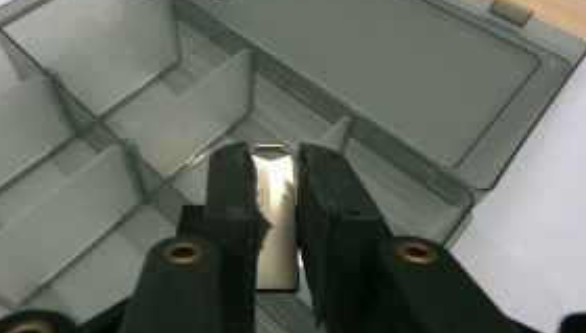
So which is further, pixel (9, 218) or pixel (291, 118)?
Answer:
Pixel (291, 118)
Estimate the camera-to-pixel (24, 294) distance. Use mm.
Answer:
151 millimetres
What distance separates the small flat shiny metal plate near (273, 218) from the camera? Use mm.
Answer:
94 millimetres
